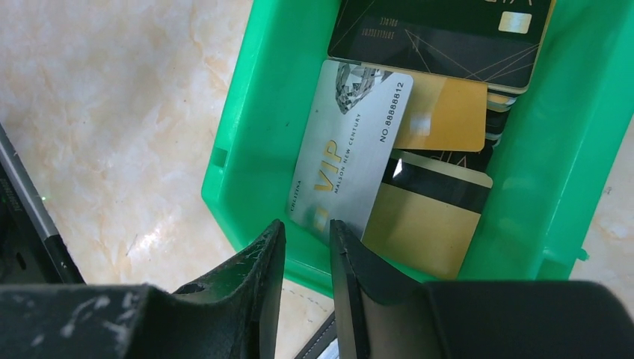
Query: If the green bin at <571, 115> were slid sideways to the nearer side edge of the photo, which edge would it reach, left or right?
Result: right
Query: If the black VIP card at <463, 39> and the pale grey credit card at <362, 93> were packed into a tray keeping their left-to-right order from the photo, which end would the black VIP card at <463, 39> go in, right or left?
Result: right
Query: If a person has spotted the black VIP card at <463, 39>, is looking leftward in the picture the right advice for finding the pale grey credit card at <362, 93>?
Result: yes
Query: After a quarter turn clockwise of the image, which of the pale grey credit card at <362, 93> or the black VIP card at <463, 39> lies closer to the right edge?
Result: the black VIP card
